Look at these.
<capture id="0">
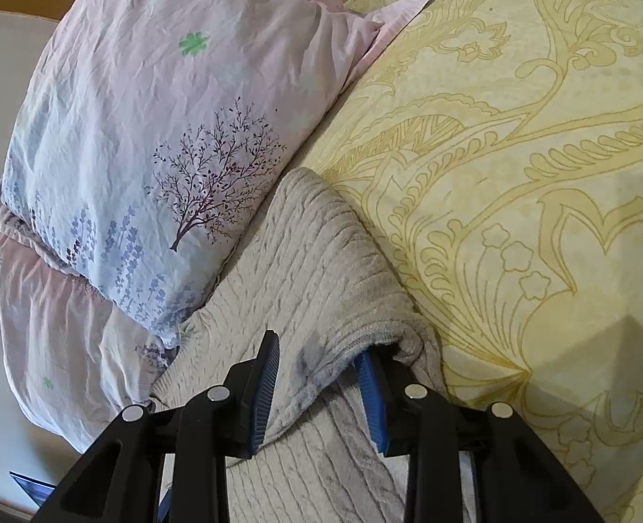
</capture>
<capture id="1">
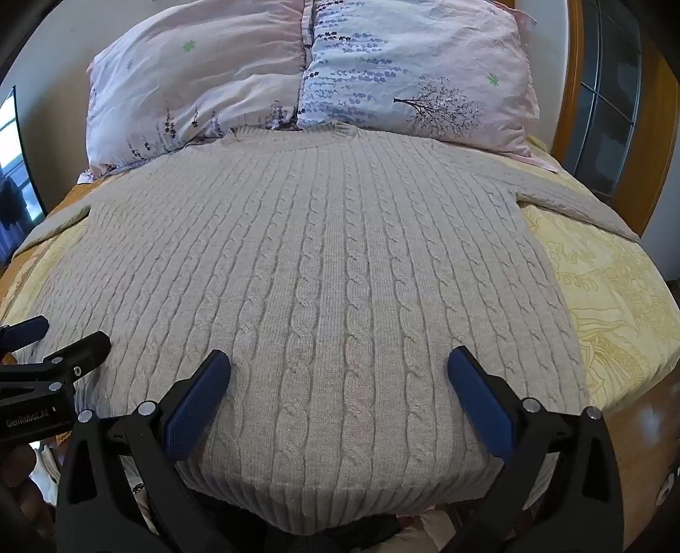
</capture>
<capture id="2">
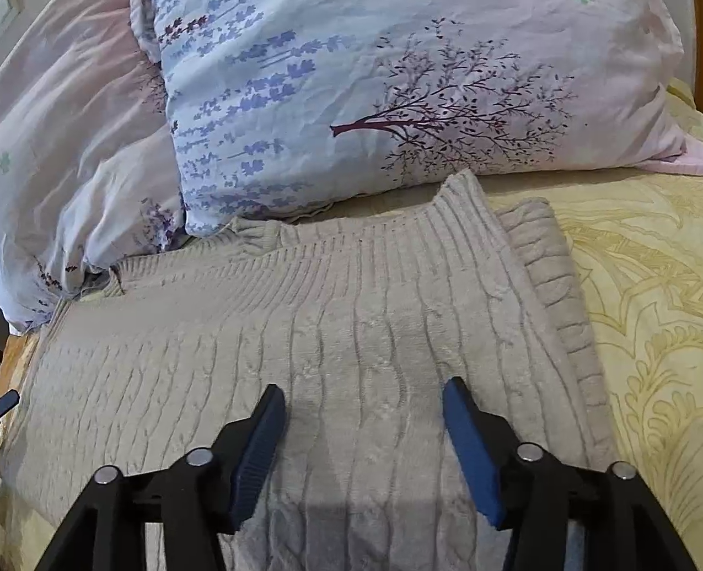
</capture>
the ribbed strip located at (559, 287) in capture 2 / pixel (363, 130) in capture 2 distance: 5.4 inches
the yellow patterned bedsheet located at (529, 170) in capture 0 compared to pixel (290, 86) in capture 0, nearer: The yellow patterned bedsheet located at (529, 170) in capture 0
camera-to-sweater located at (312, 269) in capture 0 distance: 6.2 inches
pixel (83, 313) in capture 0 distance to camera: 11.6 inches
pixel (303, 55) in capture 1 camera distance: 13.0 inches
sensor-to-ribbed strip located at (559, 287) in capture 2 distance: 4.9 inches
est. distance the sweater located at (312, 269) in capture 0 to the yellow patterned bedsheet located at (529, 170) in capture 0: 4.7 inches
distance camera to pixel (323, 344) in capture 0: 5.0 inches
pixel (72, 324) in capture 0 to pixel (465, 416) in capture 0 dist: 17.4 inches
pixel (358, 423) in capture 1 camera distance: 3.7 inches
